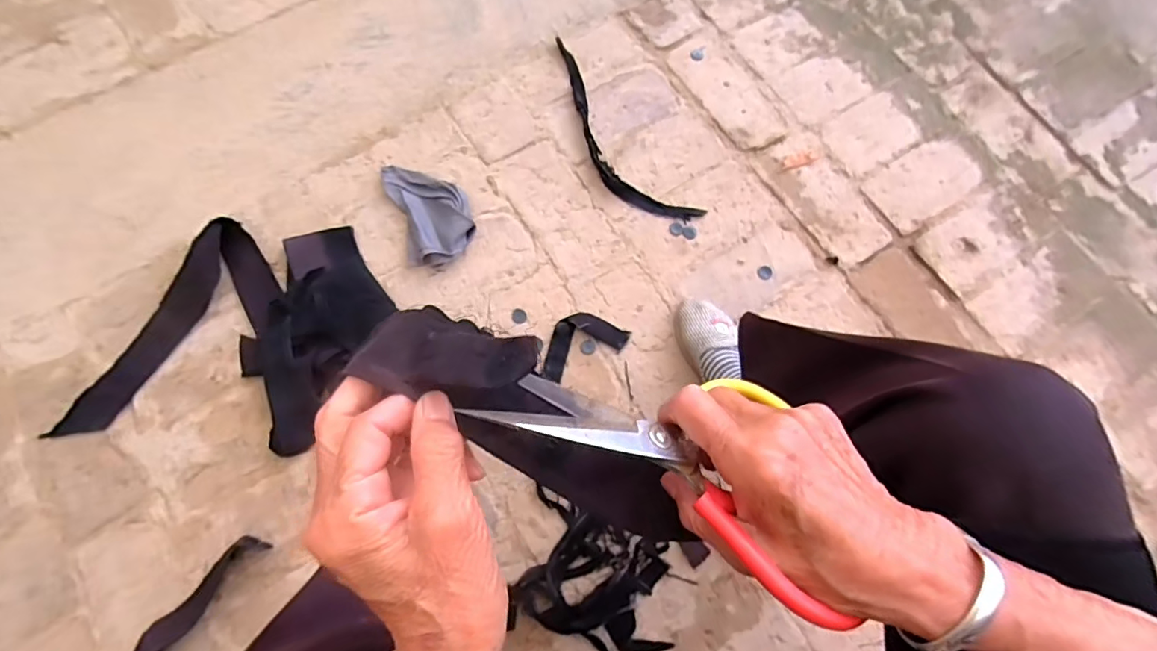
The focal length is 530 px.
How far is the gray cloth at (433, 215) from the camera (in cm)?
80.6
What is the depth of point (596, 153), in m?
0.853
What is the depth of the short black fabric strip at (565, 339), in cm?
77.0
